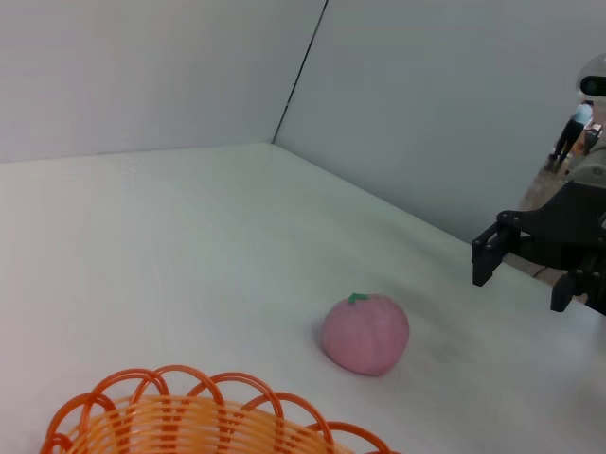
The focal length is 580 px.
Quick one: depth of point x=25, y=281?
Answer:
36.7 cm
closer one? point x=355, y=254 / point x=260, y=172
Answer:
point x=355, y=254
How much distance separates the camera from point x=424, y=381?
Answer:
43.7 cm
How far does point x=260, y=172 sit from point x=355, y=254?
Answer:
21.1 cm
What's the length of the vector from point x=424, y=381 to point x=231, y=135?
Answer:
49.9 cm
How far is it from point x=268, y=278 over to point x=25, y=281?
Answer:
19.4 cm
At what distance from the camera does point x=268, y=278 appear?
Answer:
49.3 cm
